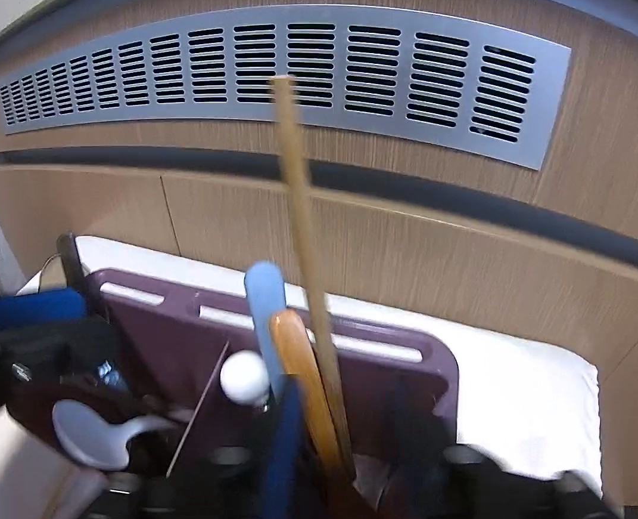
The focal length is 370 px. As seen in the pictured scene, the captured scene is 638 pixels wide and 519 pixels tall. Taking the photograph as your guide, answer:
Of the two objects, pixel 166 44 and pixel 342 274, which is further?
pixel 342 274

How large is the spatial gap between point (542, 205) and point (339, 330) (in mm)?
156

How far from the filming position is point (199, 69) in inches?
8.73

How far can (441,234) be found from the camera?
24.1 cm

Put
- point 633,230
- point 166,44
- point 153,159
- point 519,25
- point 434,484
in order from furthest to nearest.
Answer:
point 153,159 > point 166,44 > point 633,230 > point 519,25 > point 434,484

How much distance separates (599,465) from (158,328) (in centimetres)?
29.2

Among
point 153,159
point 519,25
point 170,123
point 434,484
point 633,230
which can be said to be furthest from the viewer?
point 153,159

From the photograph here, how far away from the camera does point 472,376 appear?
235 mm

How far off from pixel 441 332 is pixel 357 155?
0.15m

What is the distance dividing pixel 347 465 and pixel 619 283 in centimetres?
22.9

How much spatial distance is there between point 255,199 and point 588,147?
235 millimetres

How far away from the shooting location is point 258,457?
0.273 feet

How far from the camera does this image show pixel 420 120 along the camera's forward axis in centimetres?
19.9

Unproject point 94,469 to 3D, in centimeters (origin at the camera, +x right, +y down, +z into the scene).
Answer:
(-8.5, 7.4, 10.0)

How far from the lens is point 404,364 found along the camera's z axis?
0.13m

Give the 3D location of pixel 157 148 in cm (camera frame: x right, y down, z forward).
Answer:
(-14.3, -9.9, 29.3)

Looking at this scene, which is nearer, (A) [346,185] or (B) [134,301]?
(B) [134,301]

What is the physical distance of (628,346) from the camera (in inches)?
8.94

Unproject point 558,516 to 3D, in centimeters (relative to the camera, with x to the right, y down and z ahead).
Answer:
(5.3, 5.7, 5.4)

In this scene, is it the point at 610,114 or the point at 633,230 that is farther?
the point at 633,230

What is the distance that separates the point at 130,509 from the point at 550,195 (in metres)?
0.25

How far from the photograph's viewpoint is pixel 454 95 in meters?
0.18

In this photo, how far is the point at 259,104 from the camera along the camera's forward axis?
0.23 metres
